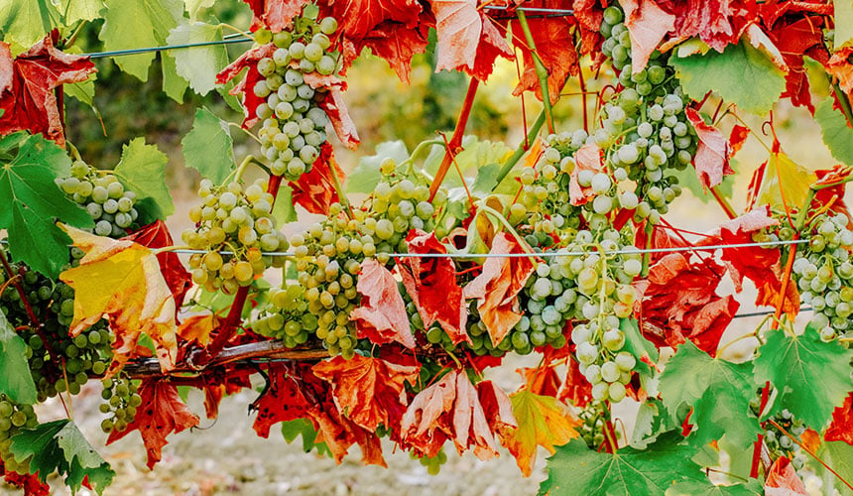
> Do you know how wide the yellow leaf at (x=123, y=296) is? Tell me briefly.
Approximately 91 mm.
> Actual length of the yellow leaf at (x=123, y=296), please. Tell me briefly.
Somewhere around 154 mm.
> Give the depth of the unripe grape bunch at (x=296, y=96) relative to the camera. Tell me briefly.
Roughly 1006 mm from the viewpoint.
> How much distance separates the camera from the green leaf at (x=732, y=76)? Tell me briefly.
Close to 987 mm.
